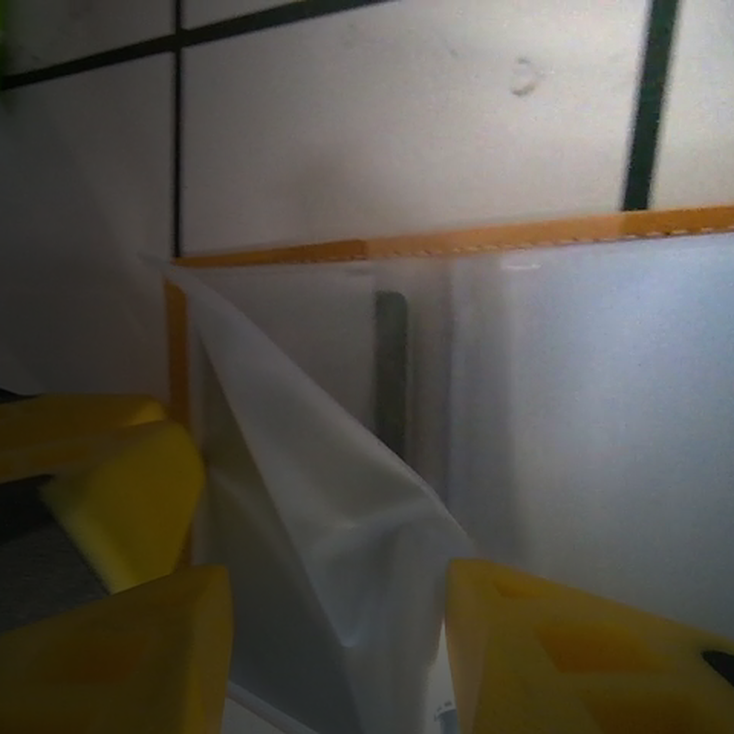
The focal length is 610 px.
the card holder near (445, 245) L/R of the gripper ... right
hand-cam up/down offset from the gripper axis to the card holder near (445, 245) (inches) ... 1.8 up
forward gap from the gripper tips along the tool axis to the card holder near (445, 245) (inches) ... 1.3
